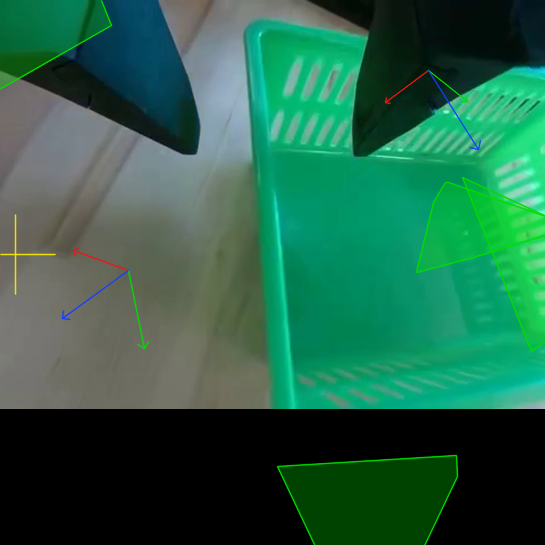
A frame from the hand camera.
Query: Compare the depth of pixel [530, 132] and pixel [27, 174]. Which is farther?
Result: pixel [530, 132]
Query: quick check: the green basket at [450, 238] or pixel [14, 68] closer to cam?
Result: pixel [14, 68]
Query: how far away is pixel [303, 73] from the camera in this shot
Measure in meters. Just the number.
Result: 0.126
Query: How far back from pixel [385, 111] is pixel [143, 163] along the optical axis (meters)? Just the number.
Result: 0.071
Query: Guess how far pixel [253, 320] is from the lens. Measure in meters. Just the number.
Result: 0.132
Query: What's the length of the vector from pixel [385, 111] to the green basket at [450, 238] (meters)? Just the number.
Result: 0.115
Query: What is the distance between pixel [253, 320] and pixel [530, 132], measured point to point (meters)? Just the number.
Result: 0.155
